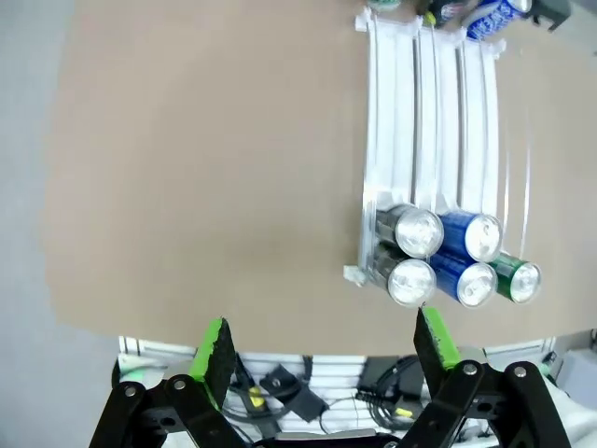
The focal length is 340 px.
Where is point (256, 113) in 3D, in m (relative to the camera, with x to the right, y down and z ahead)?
(-0.056, -0.156, 0.437)

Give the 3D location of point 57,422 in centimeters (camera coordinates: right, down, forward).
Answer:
(-149.6, 120.4, 145.3)

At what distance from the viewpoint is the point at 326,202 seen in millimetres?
456

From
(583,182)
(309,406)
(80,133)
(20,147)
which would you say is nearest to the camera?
(80,133)

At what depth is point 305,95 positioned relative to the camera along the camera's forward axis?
1.433ft

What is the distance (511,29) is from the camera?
433 millimetres

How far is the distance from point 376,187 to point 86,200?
1.400ft

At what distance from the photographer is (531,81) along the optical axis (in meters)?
0.446

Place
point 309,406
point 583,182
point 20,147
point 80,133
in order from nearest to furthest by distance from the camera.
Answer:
point 80,133, point 583,182, point 309,406, point 20,147

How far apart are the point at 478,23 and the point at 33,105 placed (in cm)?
179.3

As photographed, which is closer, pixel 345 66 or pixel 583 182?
pixel 345 66

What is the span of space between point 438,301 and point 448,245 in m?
0.156

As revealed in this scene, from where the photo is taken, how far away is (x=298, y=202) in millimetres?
454

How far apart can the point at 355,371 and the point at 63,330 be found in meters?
1.513

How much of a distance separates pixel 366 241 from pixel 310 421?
441 mm

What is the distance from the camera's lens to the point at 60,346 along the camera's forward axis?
1.381 metres

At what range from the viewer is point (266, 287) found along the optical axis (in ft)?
1.534

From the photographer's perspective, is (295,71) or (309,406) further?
(309,406)

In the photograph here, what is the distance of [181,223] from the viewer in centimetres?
45.1

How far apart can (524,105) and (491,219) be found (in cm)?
29.1

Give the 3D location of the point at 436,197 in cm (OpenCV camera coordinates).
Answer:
(19.7, -4.4, 45.3)

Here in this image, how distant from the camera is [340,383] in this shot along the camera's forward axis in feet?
2.139

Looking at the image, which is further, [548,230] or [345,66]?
[548,230]
